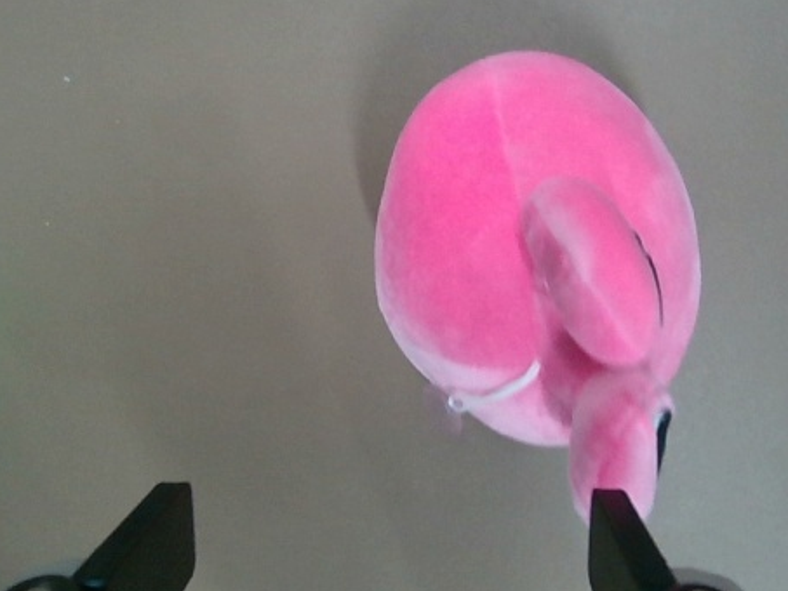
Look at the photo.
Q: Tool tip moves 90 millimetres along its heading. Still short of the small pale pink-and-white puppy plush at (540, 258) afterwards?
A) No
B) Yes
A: A
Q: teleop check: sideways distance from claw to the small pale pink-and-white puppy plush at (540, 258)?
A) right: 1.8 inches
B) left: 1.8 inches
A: A
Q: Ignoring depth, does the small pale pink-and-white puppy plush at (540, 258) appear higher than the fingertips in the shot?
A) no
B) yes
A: B
